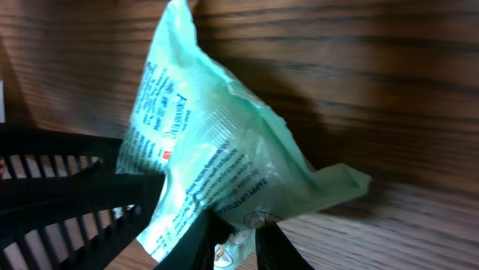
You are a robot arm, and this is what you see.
- sideways and up-down end effector shift to the teal packet near <208, 137>: 0.01 m to the left and 0.04 m up
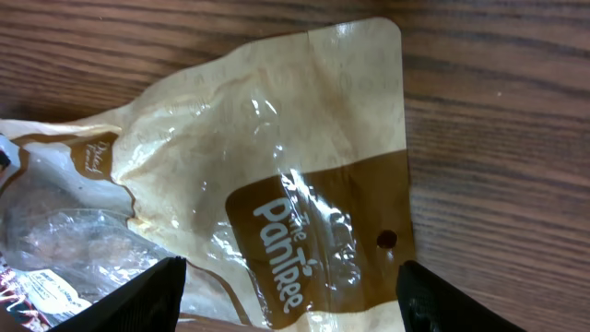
- sideways and up-down end effector shift to the tan snack pouch near <251, 152>: 0.01 m to the left and 0.03 m up
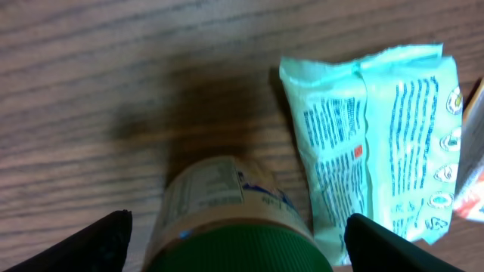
- sideways and up-down end effector shift to the teal packet near <375, 104>: 0.06 m to the right and 0.04 m up
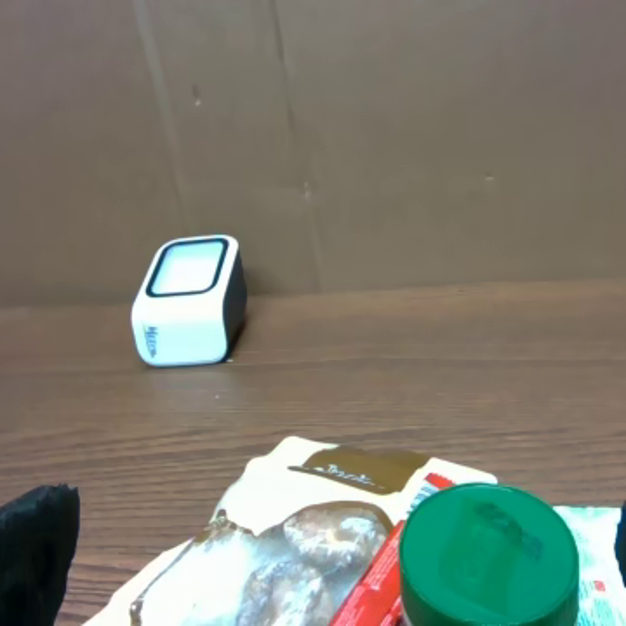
- sideways and up-down end effector shift to the green-lidded jar near <487, 541>: 0.05 m to the right and 0.09 m down
